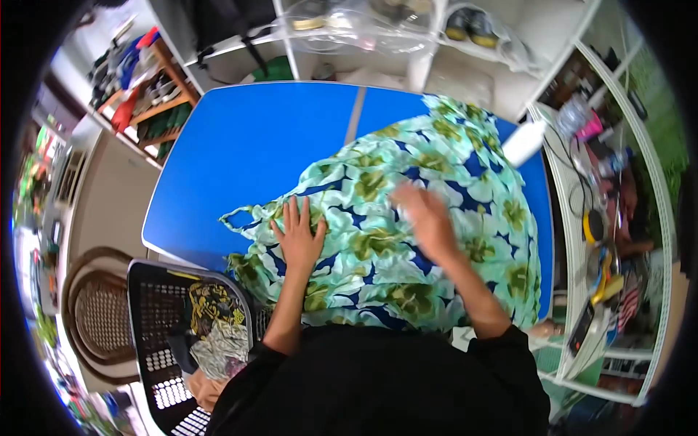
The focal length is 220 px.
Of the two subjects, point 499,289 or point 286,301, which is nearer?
point 286,301

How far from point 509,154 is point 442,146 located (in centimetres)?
21.2

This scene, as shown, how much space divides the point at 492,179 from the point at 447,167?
0.12m

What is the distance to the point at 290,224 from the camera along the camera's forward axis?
0.43m

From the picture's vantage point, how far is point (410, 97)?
0.56m

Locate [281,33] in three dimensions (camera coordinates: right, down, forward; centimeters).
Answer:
(-20.1, -51.5, 42.2)

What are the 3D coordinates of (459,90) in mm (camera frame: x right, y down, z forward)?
(432, -543, 735)

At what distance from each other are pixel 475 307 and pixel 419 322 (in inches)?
4.49

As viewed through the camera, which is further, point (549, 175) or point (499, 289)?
point (549, 175)

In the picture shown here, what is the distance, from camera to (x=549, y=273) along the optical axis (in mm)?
417

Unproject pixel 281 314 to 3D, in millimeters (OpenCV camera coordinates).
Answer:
(-126, 160, 346)

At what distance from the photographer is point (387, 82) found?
827 mm

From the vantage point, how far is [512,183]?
0.46 metres

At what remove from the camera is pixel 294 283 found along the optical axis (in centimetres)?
36.8

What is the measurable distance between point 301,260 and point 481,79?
99.0 centimetres

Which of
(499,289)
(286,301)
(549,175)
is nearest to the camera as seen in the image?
(286,301)

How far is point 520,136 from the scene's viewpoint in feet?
1.40

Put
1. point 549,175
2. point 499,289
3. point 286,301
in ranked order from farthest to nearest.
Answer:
point 549,175, point 499,289, point 286,301

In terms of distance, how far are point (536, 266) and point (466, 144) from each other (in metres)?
0.36

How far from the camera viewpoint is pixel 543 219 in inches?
17.96

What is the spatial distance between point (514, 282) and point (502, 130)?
16.93 inches

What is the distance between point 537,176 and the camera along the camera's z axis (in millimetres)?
483
